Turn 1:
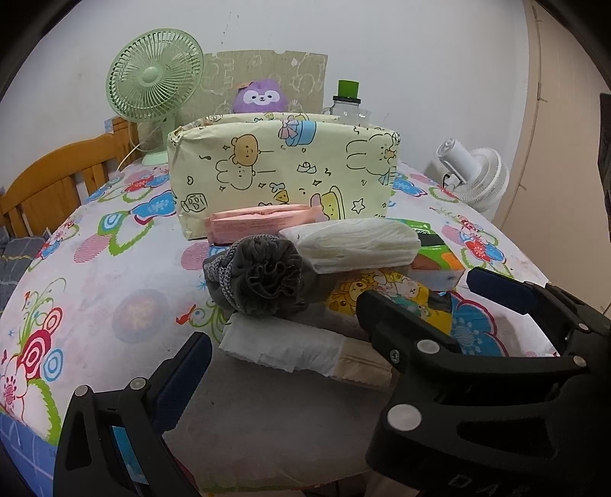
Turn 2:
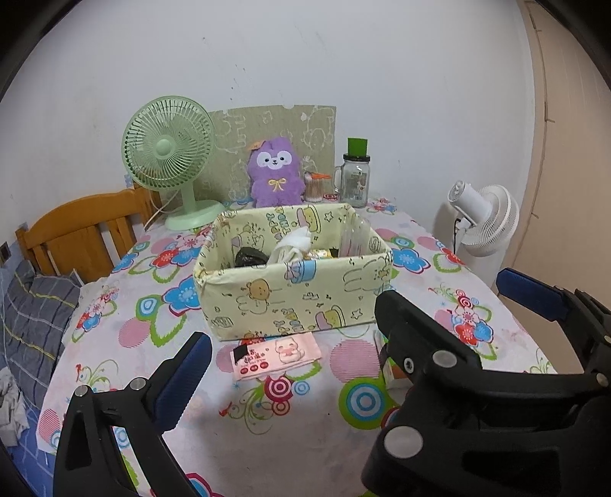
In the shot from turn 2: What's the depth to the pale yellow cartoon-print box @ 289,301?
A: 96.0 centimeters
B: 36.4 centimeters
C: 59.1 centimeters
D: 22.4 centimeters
D
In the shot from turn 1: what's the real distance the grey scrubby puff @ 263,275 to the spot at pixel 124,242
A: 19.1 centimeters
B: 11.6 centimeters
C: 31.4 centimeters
A
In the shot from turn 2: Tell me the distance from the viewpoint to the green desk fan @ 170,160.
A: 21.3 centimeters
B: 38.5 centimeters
B
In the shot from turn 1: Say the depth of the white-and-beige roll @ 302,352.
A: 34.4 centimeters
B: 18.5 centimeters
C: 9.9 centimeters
C
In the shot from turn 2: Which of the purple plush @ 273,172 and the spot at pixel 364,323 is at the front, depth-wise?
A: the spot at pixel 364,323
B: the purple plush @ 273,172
A
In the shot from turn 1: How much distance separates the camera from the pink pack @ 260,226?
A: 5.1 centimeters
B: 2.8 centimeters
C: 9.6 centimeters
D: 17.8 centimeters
D
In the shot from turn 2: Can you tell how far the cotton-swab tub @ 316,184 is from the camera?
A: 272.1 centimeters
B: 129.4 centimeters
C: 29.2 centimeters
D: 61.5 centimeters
D
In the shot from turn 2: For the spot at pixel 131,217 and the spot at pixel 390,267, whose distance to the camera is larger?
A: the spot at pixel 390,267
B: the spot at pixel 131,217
B
